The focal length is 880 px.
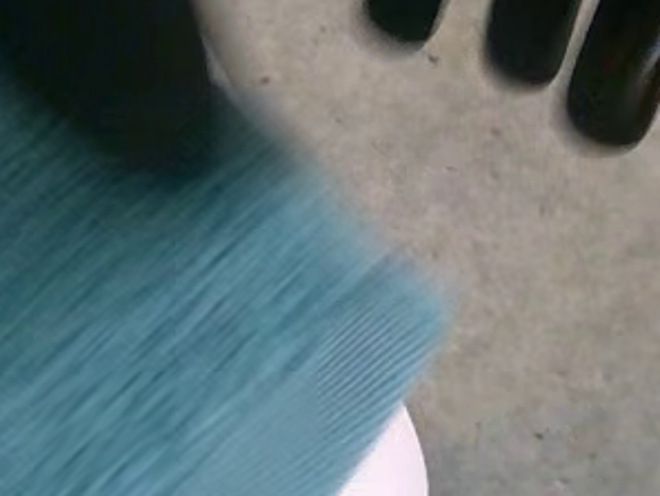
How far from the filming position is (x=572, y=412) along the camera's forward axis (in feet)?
1.745

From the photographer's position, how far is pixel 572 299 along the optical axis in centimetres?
51.0

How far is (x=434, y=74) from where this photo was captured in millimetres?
485

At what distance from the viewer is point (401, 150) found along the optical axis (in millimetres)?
502

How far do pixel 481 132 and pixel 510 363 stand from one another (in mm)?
143

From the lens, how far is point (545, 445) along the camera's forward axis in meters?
0.542

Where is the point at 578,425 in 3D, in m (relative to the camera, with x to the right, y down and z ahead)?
(0.154, 0.110, 0.534)

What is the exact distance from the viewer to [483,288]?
518 millimetres

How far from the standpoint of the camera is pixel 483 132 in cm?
49.0

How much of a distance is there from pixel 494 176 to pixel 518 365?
0.390ft

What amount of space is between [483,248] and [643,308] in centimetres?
10.2

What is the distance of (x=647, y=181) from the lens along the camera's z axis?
0.481 m

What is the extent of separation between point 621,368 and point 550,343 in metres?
0.046

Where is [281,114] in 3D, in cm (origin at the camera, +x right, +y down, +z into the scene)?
(-2.7, -7.7, 50.9)

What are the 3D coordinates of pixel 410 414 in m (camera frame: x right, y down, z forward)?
(0.051, 0.103, 0.551)

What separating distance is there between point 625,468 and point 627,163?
19.4 cm

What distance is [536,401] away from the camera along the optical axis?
533 millimetres
